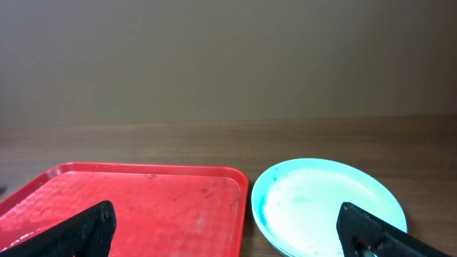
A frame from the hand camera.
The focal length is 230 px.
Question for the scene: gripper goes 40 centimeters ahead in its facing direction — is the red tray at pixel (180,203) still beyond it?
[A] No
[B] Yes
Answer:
A
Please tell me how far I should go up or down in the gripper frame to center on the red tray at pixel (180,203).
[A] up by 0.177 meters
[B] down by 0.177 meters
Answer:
B
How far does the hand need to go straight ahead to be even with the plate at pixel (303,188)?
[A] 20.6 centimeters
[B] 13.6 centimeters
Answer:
A
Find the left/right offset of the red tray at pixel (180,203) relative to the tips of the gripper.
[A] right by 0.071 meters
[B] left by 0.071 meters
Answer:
B
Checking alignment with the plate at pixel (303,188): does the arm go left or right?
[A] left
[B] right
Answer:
B
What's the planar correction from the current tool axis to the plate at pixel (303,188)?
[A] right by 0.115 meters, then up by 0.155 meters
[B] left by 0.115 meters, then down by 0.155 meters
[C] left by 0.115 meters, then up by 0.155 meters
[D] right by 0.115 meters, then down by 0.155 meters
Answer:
D
